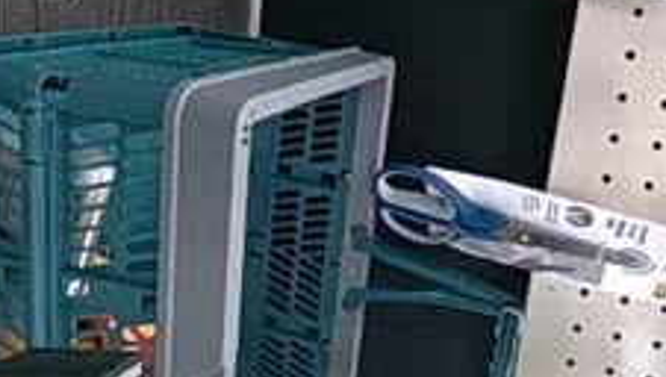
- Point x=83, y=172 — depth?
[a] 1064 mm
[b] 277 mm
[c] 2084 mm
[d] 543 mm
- b
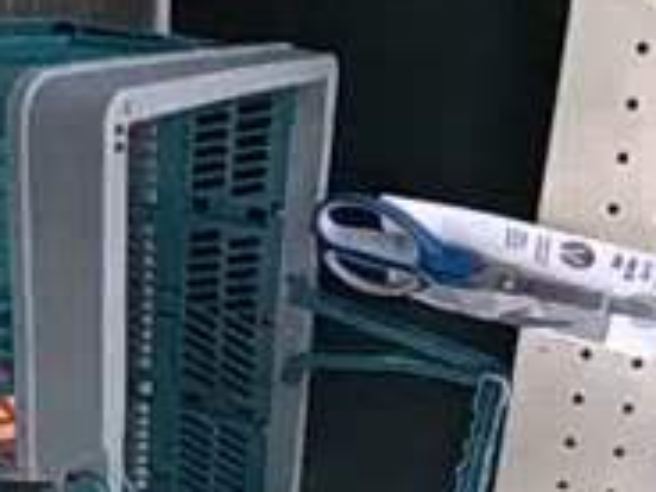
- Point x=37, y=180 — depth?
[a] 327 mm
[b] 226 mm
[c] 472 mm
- b
